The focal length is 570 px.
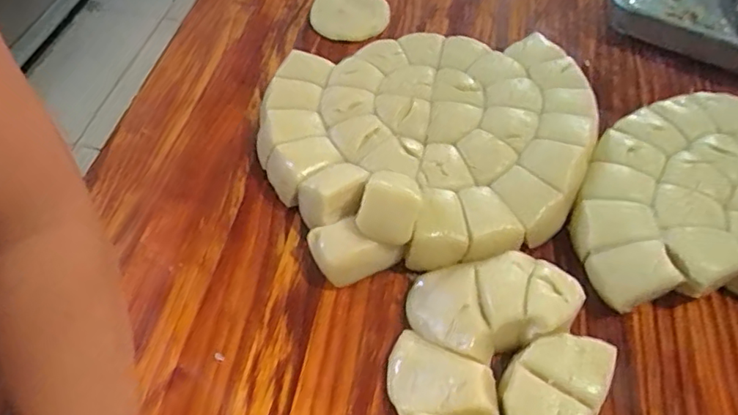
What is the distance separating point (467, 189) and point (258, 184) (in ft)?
0.653

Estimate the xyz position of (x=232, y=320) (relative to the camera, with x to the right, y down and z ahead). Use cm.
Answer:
(-11.0, 9.2, 46.0)

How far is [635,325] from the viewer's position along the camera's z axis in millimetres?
460

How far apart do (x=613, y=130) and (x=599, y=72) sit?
0.486 feet

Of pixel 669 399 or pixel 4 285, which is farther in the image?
pixel 669 399

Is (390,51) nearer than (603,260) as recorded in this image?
No

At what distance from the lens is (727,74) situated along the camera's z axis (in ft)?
2.193

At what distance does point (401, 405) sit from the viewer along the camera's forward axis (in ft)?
1.326

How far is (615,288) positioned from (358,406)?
0.223 m

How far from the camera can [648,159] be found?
1.681ft

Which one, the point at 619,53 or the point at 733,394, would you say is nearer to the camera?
the point at 733,394

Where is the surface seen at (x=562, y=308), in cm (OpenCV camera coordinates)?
(14.5, 7.6, 42.6)

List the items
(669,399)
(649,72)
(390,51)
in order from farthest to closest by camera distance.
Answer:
1. (649,72)
2. (390,51)
3. (669,399)

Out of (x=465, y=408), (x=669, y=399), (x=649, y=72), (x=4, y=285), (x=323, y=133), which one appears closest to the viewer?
(x=4, y=285)

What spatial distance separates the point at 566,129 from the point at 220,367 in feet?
1.215

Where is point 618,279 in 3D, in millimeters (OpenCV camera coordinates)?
(198, 58, 453)

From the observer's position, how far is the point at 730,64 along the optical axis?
676 millimetres

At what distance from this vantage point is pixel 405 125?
538 millimetres

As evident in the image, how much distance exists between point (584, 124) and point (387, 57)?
0.208 m

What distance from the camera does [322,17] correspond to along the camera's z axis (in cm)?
69.5

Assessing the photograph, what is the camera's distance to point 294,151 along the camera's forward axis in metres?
0.520

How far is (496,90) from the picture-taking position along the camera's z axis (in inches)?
22.12

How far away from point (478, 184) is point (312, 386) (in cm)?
22.1
